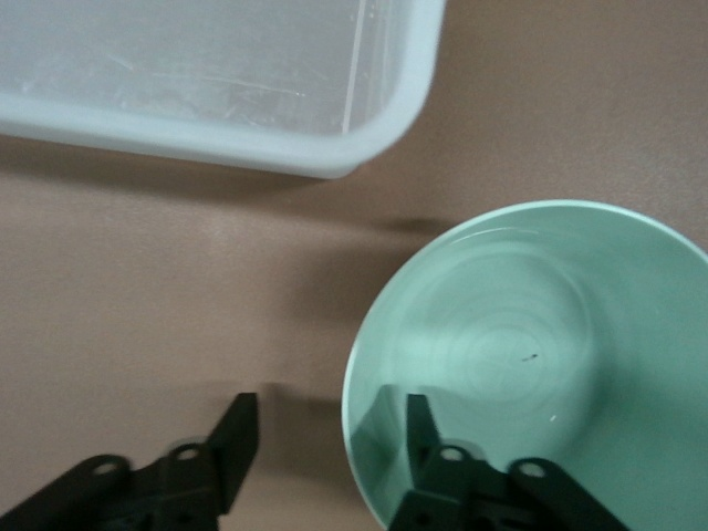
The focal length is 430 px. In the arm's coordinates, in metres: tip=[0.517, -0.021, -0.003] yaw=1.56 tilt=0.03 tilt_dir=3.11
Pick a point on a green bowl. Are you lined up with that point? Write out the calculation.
Green bowl: at (547, 323)
Spot straight below the gripper: (331, 428)
Gap right in the picture ≈ 0.084 m
Gap up in the picture ≈ 0.040 m
Picture right, in the arm's axes = (cos(yaw), sin(yaw)) = (cos(1.56), sin(1.56)) = (0.011, 1.000)
Picture up, in the arm's axes = (-sin(yaw), cos(yaw)) = (-1.000, 0.011)
Move = gap right × picture right + gap up × picture up = 0.084 × (0.011, 1.000) + 0.040 × (-1.000, 0.011) = (-0.039, 0.084) m
Target = tip + move = (0.517, -0.021) + (-0.039, 0.084) = (0.478, 0.063) m
Distance to move = √((-0.039)² + 0.084²) = 0.093 m
Lined up (within 0.02 m)? 0.093 ≥ 0.02, so no
